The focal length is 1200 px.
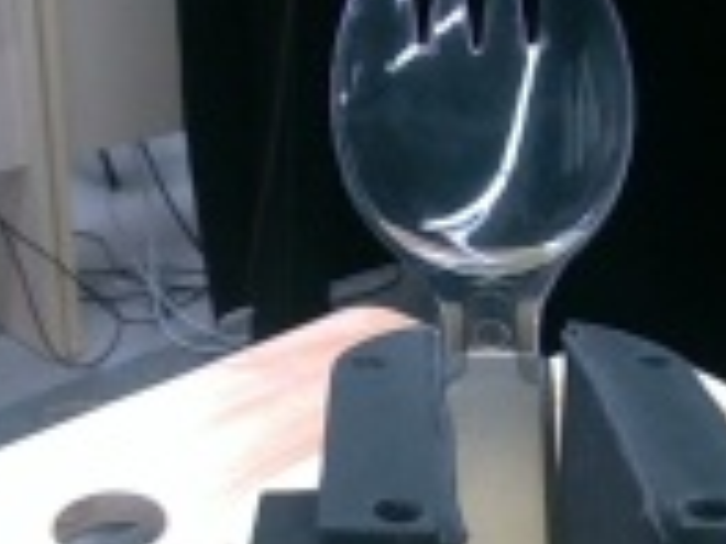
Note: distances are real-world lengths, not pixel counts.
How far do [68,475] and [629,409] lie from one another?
0.50 m

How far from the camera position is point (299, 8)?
154.8 cm

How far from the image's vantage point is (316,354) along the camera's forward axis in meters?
0.67

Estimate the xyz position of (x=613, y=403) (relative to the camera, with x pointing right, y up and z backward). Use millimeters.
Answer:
(19, -10, -89)

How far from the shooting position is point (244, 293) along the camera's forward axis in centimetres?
175.1

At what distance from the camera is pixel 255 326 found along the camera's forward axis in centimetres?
177.1

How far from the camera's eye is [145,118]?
1.87 metres

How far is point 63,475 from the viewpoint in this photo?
552 millimetres

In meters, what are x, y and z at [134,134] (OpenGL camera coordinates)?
(-0.350, 0.208, -1.859)

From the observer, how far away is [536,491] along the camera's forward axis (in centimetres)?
9.7

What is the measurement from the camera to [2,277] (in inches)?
75.42

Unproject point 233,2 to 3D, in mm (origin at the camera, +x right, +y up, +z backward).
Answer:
(-166, 344, -1569)

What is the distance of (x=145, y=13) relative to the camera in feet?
5.92

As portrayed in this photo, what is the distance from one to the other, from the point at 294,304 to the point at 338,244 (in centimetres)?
11.1
